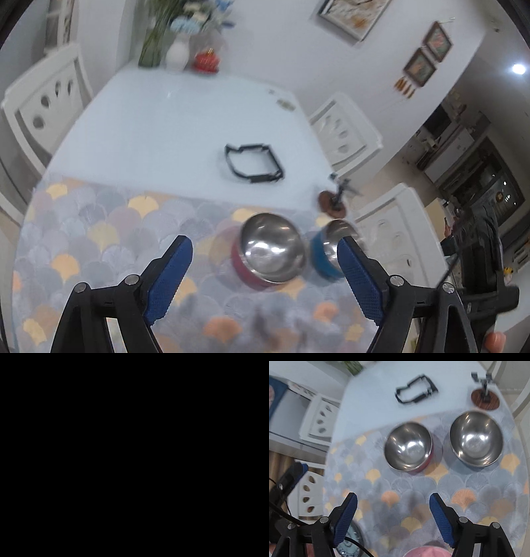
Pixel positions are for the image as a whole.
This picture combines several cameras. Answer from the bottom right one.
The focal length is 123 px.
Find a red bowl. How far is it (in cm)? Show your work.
Position in the image: (408, 449)
Endpoints: (408, 422), (408, 471)
Apparent size = 471 − 422 = 49 px
Physical size ≈ 11.7 cm
Depth = focal length × physical size / apparent size = 123 × 11.7 / 49 = 29.4 cm
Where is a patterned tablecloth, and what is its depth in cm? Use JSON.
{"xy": [480, 493], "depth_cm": 21.0}
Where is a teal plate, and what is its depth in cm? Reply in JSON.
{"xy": [351, 547], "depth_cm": 34.4}
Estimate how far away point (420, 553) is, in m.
0.230
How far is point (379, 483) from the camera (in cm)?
35.8
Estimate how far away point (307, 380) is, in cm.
56.5
